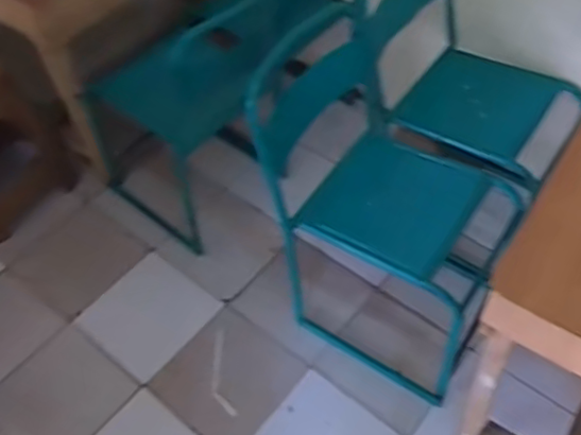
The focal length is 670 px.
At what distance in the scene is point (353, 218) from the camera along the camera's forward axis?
1.487 m

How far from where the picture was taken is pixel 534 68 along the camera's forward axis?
167.1 centimetres

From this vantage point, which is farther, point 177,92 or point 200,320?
point 200,320

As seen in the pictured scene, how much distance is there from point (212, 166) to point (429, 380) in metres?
0.797

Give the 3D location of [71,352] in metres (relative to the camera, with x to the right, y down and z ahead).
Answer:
(-0.563, 0.348, 1.769)

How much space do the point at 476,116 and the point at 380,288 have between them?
521mm

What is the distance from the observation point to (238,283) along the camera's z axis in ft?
6.118

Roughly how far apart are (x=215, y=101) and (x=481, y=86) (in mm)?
691

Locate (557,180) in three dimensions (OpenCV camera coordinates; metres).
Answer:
(0.463, -0.064, 1.149)

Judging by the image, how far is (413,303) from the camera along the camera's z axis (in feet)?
5.936

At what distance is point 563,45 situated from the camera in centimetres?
161.7

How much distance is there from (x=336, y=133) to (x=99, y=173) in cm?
75.9

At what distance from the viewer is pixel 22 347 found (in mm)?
1785

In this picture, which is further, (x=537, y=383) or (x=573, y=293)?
(x=537, y=383)

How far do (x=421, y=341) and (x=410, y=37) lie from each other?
2.613 feet

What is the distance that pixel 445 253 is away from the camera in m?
1.442

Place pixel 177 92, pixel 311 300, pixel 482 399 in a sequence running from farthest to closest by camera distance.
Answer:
pixel 311 300 > pixel 177 92 > pixel 482 399

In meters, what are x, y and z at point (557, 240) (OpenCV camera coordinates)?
(0.422, 0.036, 1.051)

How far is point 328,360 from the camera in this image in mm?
1741

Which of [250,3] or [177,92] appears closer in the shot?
[250,3]

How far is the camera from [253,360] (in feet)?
5.700

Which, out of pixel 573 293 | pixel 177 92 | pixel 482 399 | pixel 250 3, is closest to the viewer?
pixel 573 293

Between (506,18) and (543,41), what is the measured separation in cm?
11.3
